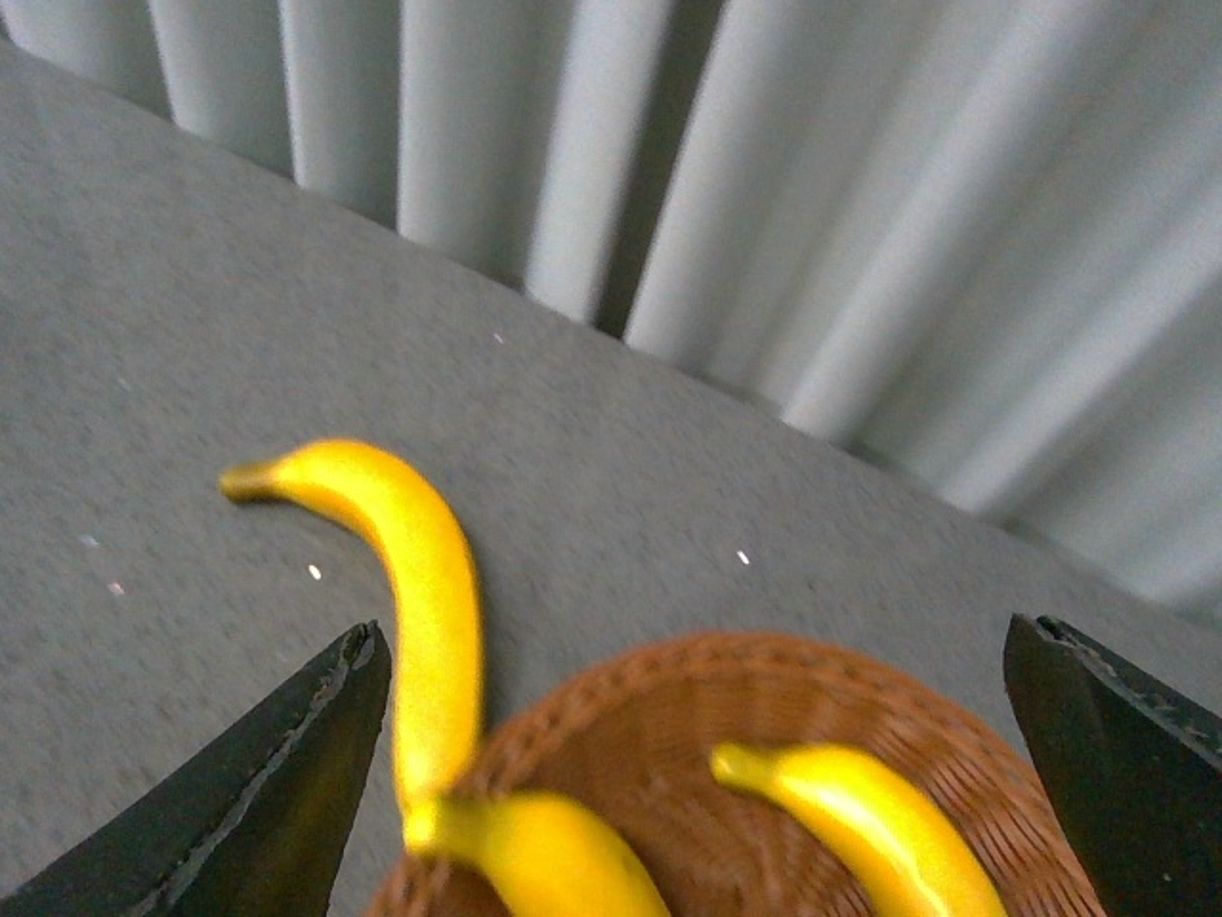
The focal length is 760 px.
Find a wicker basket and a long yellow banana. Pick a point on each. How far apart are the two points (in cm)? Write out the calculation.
Wicker basket: at (621, 736), depth: about 27.7 cm
Long yellow banana: at (554, 860), depth: about 21.5 cm
Offset in the image plane: about 2.4 cm
Depth offset = 27.7 - 21.5 = 6.2 cm
Total distance = sqrt(offset in the image plane^2 + depth offset^2) = sqrt(2.4^2 + 6.2^2) = 6.6 cm
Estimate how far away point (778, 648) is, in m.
0.287
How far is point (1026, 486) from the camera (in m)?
0.463
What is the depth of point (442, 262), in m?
0.506
